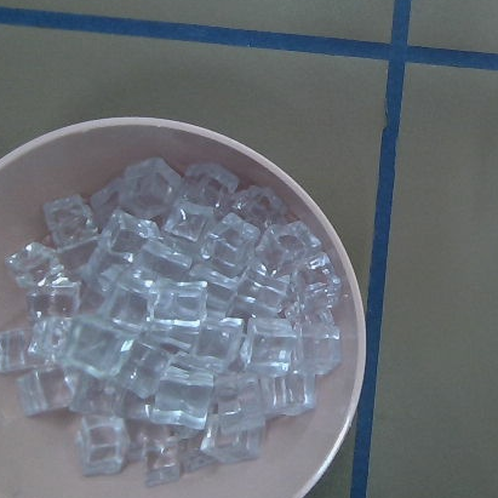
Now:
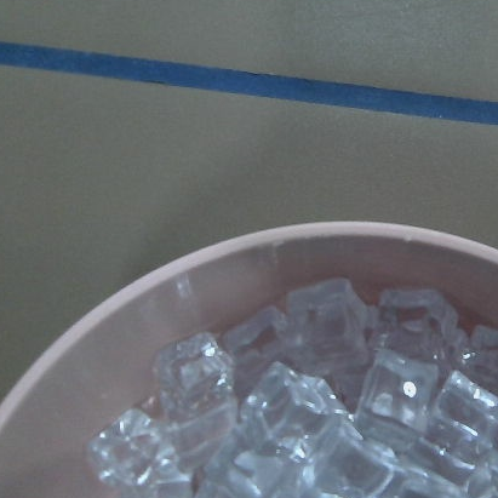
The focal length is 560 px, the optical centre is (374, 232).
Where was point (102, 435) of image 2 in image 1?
[14, 256]
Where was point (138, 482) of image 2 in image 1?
[41, 284]
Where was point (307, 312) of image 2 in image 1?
[136, 178]
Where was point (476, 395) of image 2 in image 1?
[244, 227]
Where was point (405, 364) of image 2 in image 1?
[193, 207]
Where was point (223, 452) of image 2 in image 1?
[93, 267]
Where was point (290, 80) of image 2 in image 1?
[139, 22]
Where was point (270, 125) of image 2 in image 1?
[128, 55]
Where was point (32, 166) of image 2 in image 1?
out of view
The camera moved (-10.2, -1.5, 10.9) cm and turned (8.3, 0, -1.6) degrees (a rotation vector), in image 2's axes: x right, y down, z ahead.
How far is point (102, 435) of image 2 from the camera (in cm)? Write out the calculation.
Same point in image 1: (14, 256)
Lens distortion: small
With the camera's turn undone = (14, 256) rotated by (-8.3, 0, 1.6) degrees = (7, 328)
Parallax in y = 328 - 435 = -107 px
Pixels from centre = 328 - 232 = 96 px
Depth = (focal length · move down - pixels from centre · move ahead) / parallax = (560 · (-1.5) - 96 · 10.9) / (-107) = (-840 - 1046.4) / (-107) = -1886.4 / (-107) = 17.6 cm
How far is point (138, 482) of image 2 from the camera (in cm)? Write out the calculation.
Same point in image 1: (41, 284)
Lens distortion: small
With the camera's turn undone = (41, 284) rotated by (-8.3, 0, 1.6) degrees = (31, 358)
Parallax in y = 358 - 482 = -124 px
Pixels from centre = 358 - 232 = 126 px
Depth = (focal length · move down - pixels from centre · move ahead) / parallax = (560 · (-1.5) - 126 · 10.9) / (-124) = (-840 - 1373.4) / (-124) = -2213.4 / (-124) = 17.9 cm
